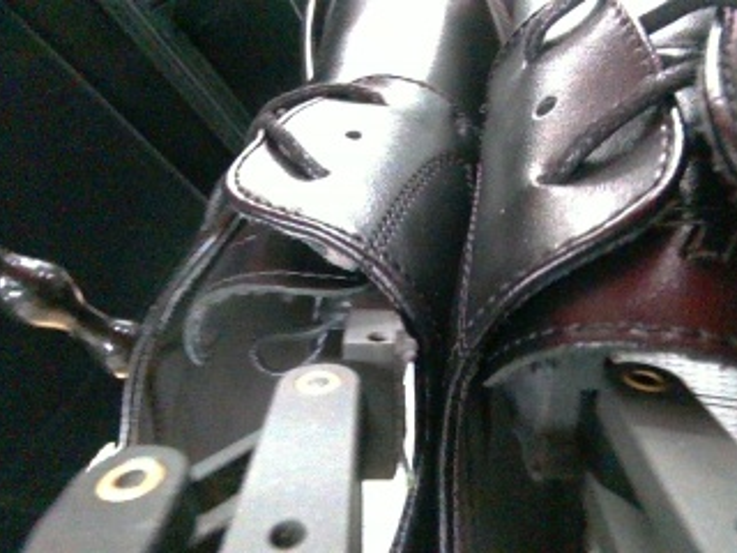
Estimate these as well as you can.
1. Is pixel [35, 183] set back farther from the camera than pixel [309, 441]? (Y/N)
Y.
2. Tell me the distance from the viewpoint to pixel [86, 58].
117.7 cm from the camera.
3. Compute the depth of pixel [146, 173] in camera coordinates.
130.9 cm from the camera.
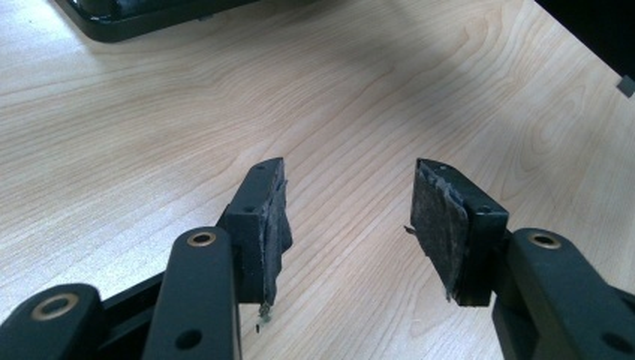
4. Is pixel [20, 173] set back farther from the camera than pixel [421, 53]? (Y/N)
N.
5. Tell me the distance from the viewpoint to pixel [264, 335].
14.1 cm from the camera.
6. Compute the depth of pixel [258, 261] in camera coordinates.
7.7 cm from the camera.
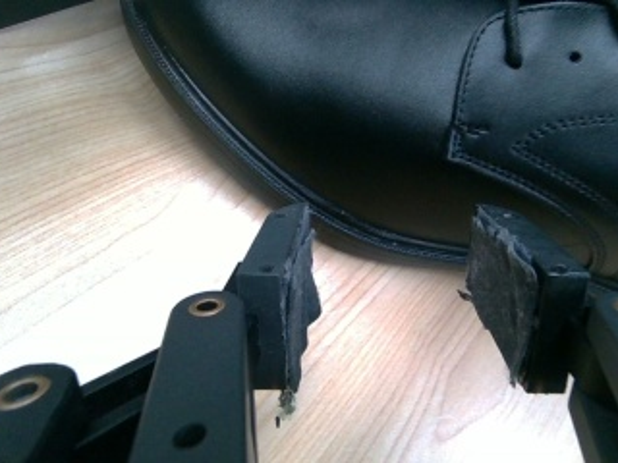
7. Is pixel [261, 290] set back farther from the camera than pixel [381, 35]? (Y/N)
N.
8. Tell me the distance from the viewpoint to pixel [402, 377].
15.1 cm from the camera.
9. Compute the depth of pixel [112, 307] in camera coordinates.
14.0 cm from the camera.
